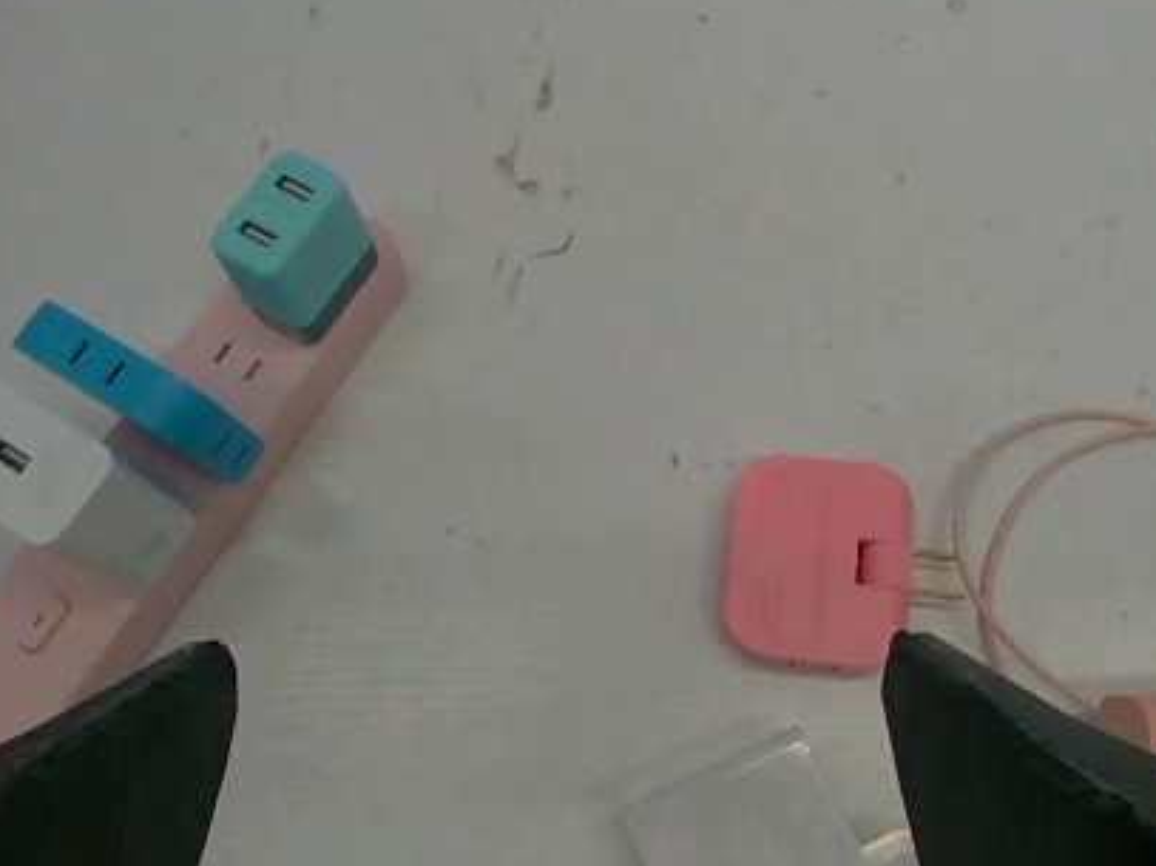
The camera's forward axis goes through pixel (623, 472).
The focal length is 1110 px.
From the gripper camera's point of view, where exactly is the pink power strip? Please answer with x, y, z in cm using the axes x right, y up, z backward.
(-17.0, -4.8, -32.8)
